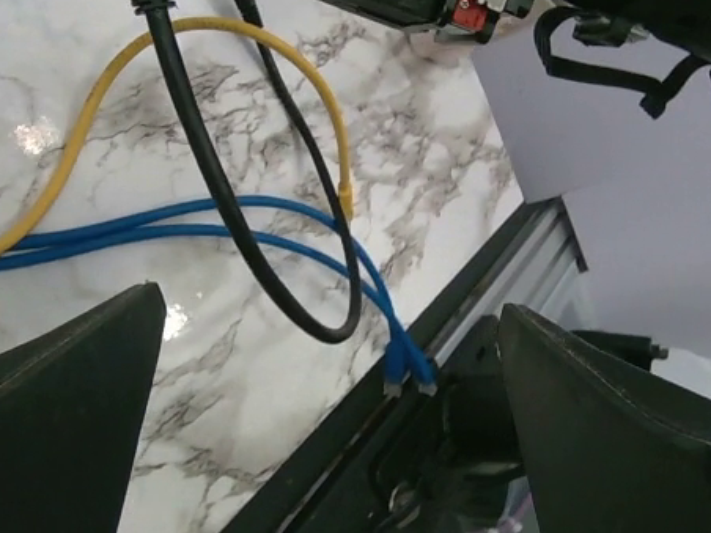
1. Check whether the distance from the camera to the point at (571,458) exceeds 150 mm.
no
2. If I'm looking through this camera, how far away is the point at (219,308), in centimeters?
approx. 32.5 cm
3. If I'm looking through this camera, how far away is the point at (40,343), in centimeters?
approx. 11.8 cm
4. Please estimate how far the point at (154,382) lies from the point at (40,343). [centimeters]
approx. 18.3 cm
